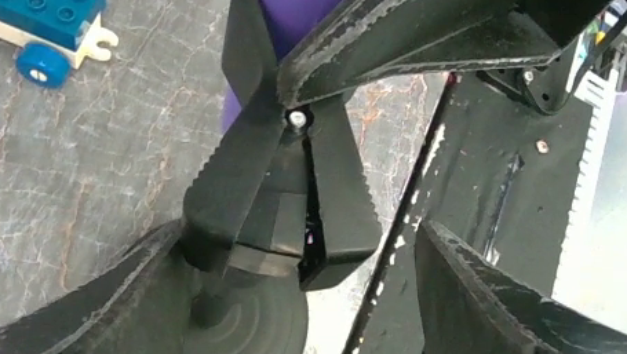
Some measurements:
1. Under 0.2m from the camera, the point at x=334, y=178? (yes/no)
yes
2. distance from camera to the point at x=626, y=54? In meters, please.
0.496m
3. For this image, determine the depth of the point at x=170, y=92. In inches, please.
14.3in
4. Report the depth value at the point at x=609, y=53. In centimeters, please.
49.2cm
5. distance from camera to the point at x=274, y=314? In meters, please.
0.321m
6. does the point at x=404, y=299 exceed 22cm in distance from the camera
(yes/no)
yes
